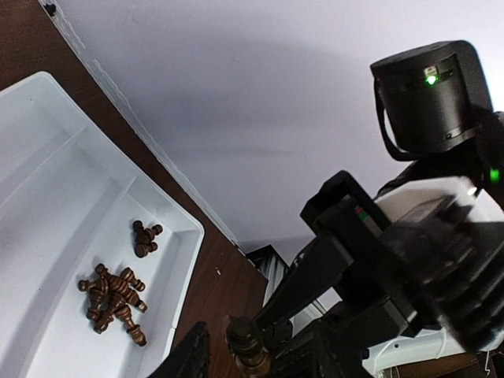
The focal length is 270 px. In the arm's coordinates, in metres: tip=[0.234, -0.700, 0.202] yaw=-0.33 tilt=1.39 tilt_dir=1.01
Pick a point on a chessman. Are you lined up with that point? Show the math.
Chessman: pixel (111, 287)
Where the gripper would land if it went straight down: (256, 335)
Error right in the picture ≈ -0.006 m
Error up in the picture ≈ 0.067 m
Picture right, in the arm's axes = (cos(yaw), sin(yaw)) = (cos(-0.33), sin(-0.33)) = (0.946, -0.324)
Picture up, in the arm's axes = (-sin(yaw), cos(yaw)) = (0.324, 0.946)
Move = error right * picture right + error up * picture up = -0.006 * (0.946, -0.324) + 0.067 * (0.324, 0.946) = (0.016, 0.065) m
Target = tip + move = (0.234, -0.700) + (0.016, 0.065) = (0.250, -0.635) m
Distance to move = sqrt(0.016^2 + 0.065^2) = 0.067 m
Lined up (within 0.02 m)? 0.067 >= 0.02, so no
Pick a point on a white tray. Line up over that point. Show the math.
White tray: pixel (74, 193)
Where the gripper would land if it went straight down: (256, 335)
Error right in the picture ≈ -0.082 m
Error up in the picture ≈ 0.135 m
Picture right, in the arm's axes = (cos(yaw), sin(yaw)) = (cos(-0.33), sin(-0.33)) = (0.946, -0.324)
Picture up, in the arm's axes = (-sin(yaw), cos(yaw)) = (0.324, 0.946)
Move = error right * picture right + error up * picture up = -0.082 * (0.946, -0.324) + 0.135 * (0.324, 0.946) = (-0.034, 0.154) m
Target = tip + move = (0.234, -0.700) + (-0.034, 0.154) = (0.200, -0.546) m
Distance to move = sqrt((-0.034)^2 + 0.154^2) = 0.158 m
Lined up before moving (within 0.02 m)? 0.158 >= 0.02, so no
